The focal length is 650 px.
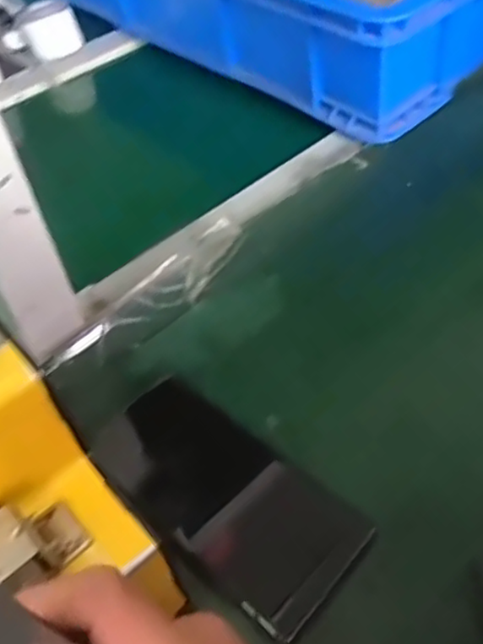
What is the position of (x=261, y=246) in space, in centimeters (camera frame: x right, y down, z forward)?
(1.5, -5.7, 49.1)

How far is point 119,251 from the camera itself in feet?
2.713

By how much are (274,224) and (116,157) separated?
0.372 metres

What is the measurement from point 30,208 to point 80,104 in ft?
1.472

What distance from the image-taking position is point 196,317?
46.5 cm

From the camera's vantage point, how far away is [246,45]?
0.625 m

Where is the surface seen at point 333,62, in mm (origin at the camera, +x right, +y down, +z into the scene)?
(79, -224, 548)

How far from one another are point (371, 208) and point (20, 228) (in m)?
0.267

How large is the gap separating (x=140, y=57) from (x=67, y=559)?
627 millimetres

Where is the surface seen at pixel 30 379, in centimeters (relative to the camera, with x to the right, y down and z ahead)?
(-7.9, 2.1, 25.7)

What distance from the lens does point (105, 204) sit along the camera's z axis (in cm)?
81.4

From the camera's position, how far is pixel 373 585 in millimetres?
328

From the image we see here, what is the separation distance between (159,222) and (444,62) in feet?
1.302

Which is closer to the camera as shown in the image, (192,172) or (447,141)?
(447,141)

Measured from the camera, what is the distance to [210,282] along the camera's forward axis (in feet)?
1.569

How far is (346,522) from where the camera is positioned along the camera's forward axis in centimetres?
35.0

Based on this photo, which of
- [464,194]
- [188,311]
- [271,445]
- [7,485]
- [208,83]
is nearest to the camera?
[7,485]

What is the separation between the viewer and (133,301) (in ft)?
1.524

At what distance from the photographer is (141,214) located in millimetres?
824

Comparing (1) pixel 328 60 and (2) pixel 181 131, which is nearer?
(1) pixel 328 60

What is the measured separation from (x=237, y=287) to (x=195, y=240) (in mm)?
52

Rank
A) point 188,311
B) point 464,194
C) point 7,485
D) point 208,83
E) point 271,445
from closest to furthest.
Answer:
point 7,485 < point 271,445 < point 188,311 < point 464,194 < point 208,83

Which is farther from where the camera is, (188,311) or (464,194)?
(464,194)
